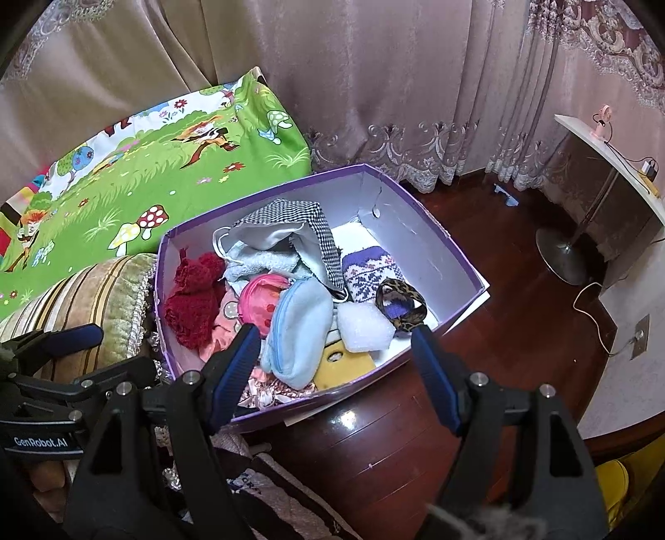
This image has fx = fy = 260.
How far does the camera sit from the spot at [500, 136]? No need to be exact.
Its depth is about 1160mm.

does the checked woven cloth seen at [291, 216] sit further than 200mm away from the lens
Write 1 for yes and 0 for no.
1

Does the camera see the purple cardboard box seen at [419, 216] from a shorter distance than the round pink pouch seen at [259, 299]? Write 1 for yes and 0 for no.
0

Say whether the fluffy light-blue pouch seen at [299, 332] is located less than 120mm from the camera that shot this. Write 1 for yes and 0 for no.
0

The patterned knit sock seen at [370, 270] — depth? No need to be exact.
341mm.

Quick one: depth of the spot at [198, 312]? No need to be exact.
About 240mm from the camera.

Of the spot at [341, 392] and the white foam block seen at [363, 326], which has the smaller depth?
The nearer one is the spot at [341, 392].

